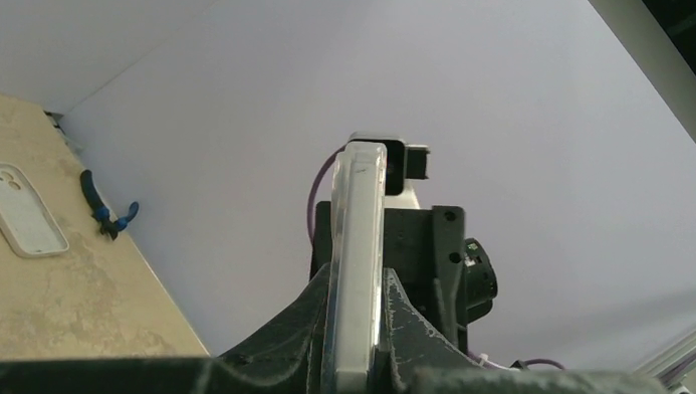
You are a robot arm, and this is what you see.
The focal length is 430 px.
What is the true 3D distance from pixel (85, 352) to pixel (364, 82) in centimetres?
60.1

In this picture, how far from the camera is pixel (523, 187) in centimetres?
76.8

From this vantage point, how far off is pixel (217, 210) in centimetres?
84.9

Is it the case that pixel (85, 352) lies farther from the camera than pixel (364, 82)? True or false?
False.

